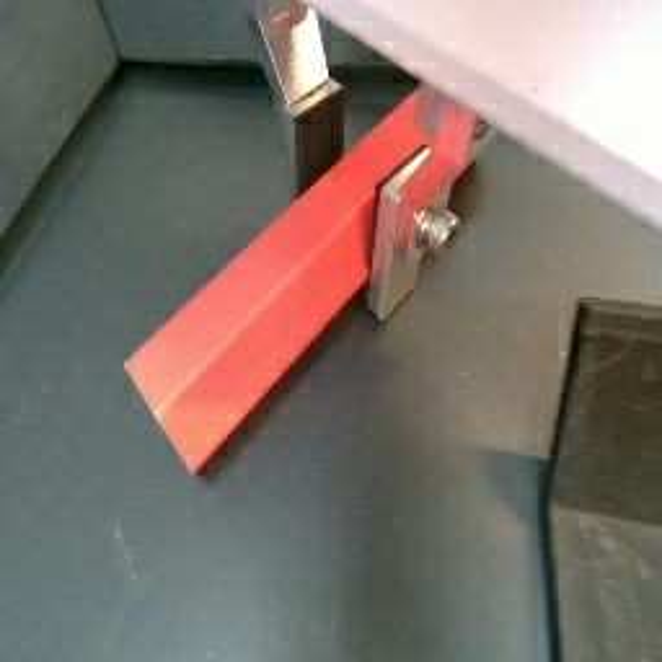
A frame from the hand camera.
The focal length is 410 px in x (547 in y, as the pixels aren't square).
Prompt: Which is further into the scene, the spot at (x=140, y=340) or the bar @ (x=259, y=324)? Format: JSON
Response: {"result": "spot at (x=140, y=340)"}

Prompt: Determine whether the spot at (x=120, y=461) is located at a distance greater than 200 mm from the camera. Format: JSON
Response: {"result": false}

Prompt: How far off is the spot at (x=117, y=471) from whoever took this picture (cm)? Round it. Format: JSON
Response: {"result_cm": 12}

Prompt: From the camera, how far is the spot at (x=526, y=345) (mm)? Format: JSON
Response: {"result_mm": 134}

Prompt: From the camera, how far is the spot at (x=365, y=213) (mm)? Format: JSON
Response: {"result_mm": 138}

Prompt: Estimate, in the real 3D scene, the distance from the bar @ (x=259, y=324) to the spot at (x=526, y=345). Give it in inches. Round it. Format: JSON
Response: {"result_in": 3}

